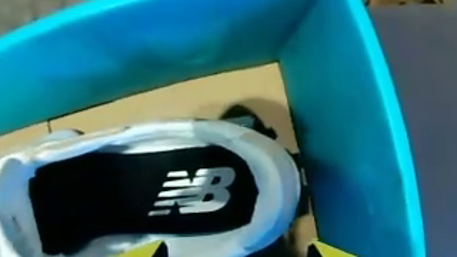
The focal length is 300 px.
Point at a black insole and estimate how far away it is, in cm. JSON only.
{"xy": [197, 190], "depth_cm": 19.6}
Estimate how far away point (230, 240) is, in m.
0.151
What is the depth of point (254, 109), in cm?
24.9
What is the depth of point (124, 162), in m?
0.195
